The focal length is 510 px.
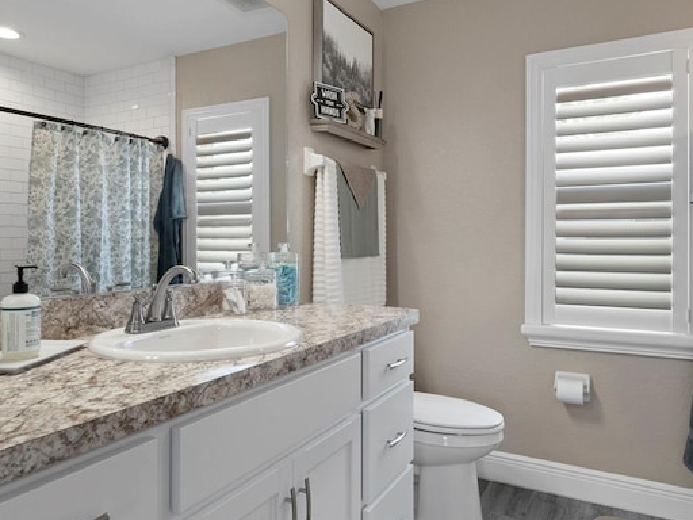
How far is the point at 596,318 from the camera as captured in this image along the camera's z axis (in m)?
2.30

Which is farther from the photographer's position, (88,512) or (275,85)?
(275,85)

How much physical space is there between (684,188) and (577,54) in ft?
2.51

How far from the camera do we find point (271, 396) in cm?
106

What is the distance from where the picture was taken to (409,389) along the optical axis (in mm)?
1764

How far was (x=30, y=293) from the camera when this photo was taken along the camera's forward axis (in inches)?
45.1

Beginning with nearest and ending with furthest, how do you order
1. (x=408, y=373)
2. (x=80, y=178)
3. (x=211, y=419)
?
1. (x=211, y=419)
2. (x=80, y=178)
3. (x=408, y=373)

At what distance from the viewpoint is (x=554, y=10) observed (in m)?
2.41

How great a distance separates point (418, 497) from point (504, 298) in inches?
40.2

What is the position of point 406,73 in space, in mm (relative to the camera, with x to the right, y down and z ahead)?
(329, -1013, 2796)

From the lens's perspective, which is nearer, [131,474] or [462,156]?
[131,474]

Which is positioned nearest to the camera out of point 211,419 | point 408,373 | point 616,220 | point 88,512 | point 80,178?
point 88,512

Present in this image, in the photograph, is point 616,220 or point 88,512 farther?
point 616,220

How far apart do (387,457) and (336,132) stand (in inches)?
55.2

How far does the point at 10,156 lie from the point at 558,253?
2139mm

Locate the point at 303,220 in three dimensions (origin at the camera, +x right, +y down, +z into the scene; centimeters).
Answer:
(-18, -17, 222)

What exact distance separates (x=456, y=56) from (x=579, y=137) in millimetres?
768

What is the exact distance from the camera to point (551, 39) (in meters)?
2.42

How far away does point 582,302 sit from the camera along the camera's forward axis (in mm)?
2319

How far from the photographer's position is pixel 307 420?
46.8 inches

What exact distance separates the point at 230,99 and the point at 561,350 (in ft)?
5.99

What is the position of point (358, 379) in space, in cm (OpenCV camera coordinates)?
(3, 34, 142)

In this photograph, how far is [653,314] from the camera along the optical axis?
2.19 metres
